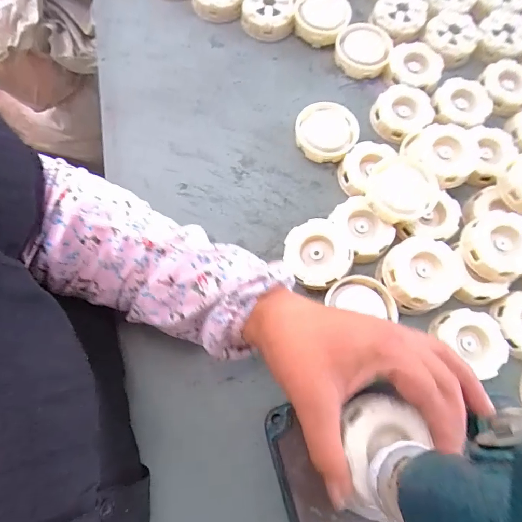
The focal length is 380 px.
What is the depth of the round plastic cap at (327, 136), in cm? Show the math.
Opposite edges: (294, 131), (360, 131)
Actual span ≈ 6.9 cm
Span in pixels = 360 - 294 = 66 px
Depth = focal length · actual span / span in pixels = 380 · 6.9 / 66 = 39.7 cm
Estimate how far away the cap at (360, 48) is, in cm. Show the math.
Opposite edges: (334, 47), (393, 47)
Actual span ≈ 6.8 cm
Span in pixels = 393 - 334 = 59 px
Depth = focal length · actual span / span in pixels = 380 · 6.8 / 59 = 43.8 cm
